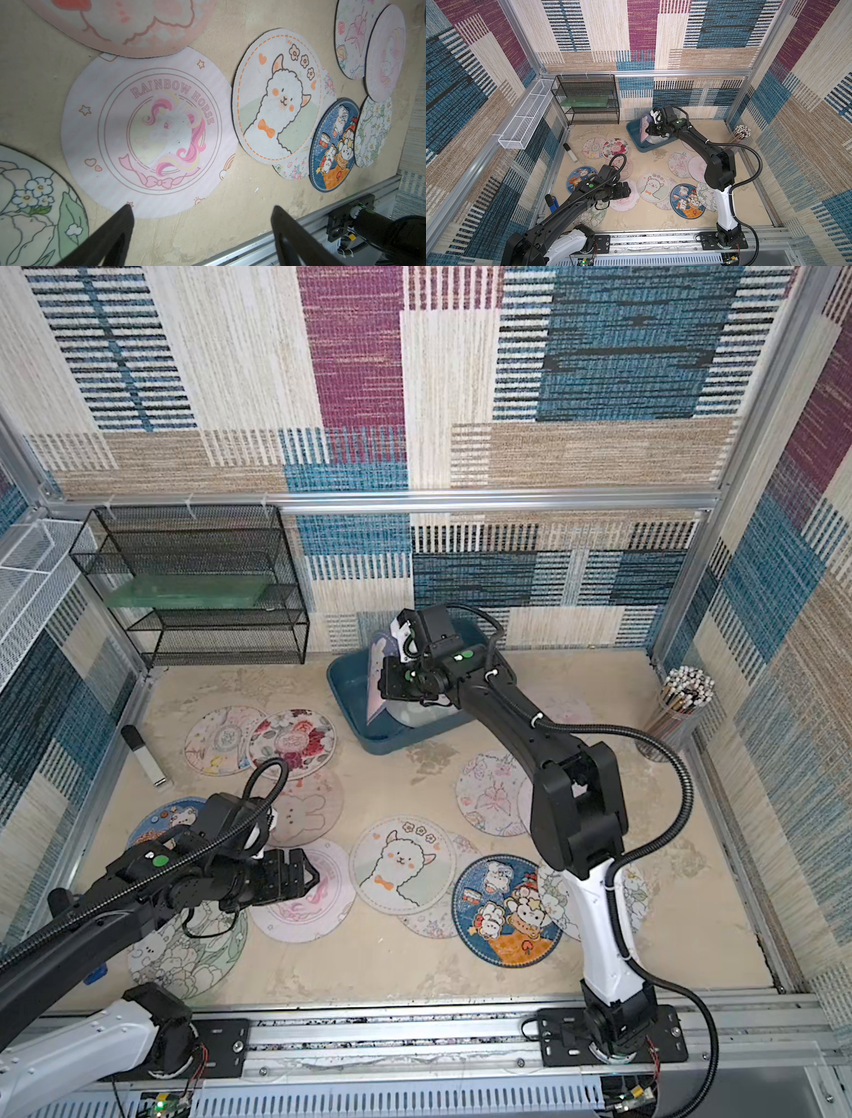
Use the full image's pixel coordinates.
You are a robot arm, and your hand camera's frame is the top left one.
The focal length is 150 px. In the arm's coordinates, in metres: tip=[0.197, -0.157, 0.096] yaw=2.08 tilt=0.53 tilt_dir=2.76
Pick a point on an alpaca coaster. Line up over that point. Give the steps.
Alpaca coaster: at (276, 96)
Spot straight below the gripper: (178, 167)
Error right in the picture: about 0.143 m
Error up in the picture: about 0.076 m
Picture right, in the arm's axes = (cos(yaw), sin(yaw)) = (cos(2.08), sin(2.08)) = (-0.487, 0.873)
Picture up, in the arm's axes = (-sin(yaw), cos(yaw)) = (-0.873, -0.487)
Move = error right * picture right + error up * picture up = 0.143 * (-0.487, 0.873) + 0.076 * (-0.873, -0.487) = (-0.136, 0.088) m
New position = tip + move = (0.197, -0.157) + (-0.136, 0.088) = (0.061, -0.069) m
Distance to move = sqrt((-0.136)^2 + 0.088^2) = 0.162 m
Lined up to begin with (within 0.02 m)? 0.162 >= 0.02, so no
